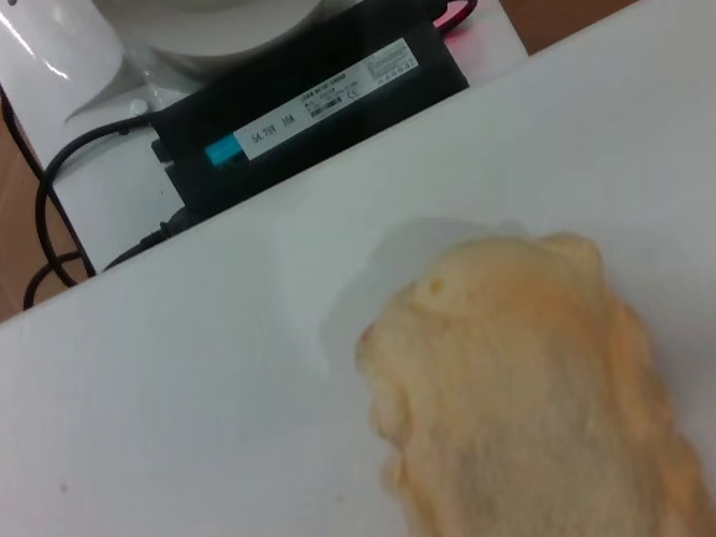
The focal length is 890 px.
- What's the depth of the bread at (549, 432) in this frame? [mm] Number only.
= 171
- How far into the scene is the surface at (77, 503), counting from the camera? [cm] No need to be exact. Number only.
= 21
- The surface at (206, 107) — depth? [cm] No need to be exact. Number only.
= 66
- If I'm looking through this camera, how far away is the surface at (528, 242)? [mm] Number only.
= 192
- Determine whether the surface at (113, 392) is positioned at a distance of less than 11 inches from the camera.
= yes
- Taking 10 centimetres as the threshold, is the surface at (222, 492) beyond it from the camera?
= yes
